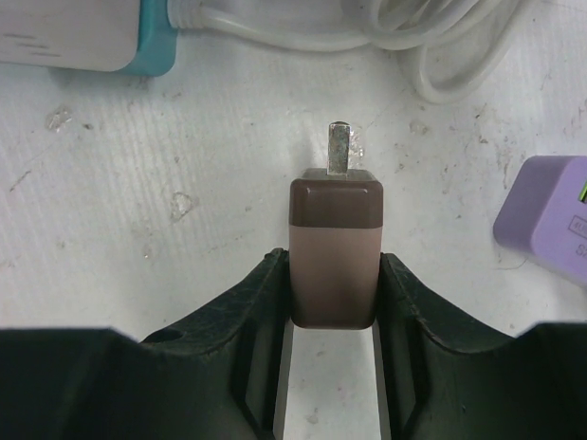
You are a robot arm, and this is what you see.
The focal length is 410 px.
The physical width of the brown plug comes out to 1.0 in.
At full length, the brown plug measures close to 2.4 in.
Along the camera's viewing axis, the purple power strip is 6.9 in out.
